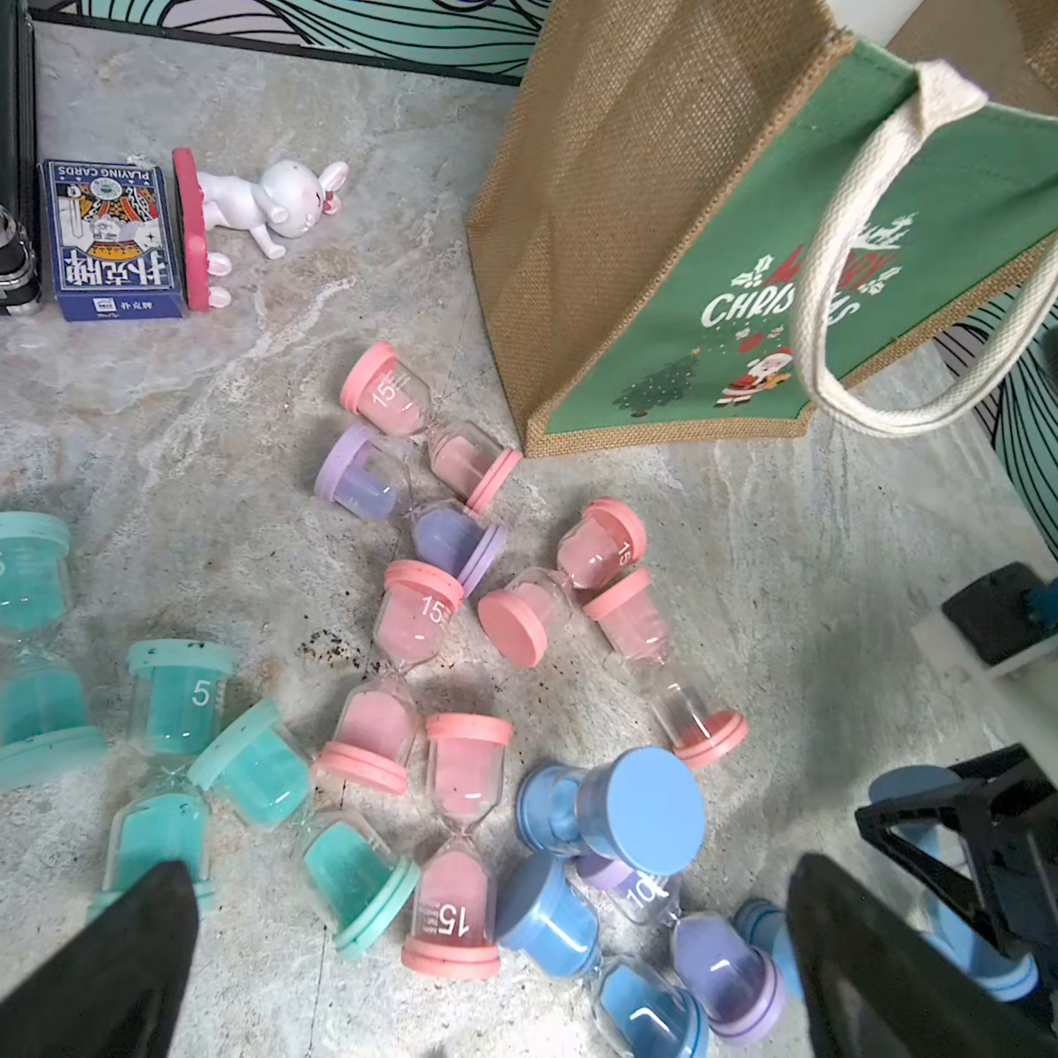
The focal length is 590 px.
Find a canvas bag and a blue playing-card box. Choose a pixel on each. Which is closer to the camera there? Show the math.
Canvas bag: at (757, 200), depth ~ 23.0 cm
Blue playing-card box: at (116, 270), depth ~ 32.0 cm
Compare the depths: 23.0 < 32.0
Closer to the camera: canvas bag
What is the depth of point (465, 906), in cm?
26.2
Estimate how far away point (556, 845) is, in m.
0.29
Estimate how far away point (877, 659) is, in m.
0.43
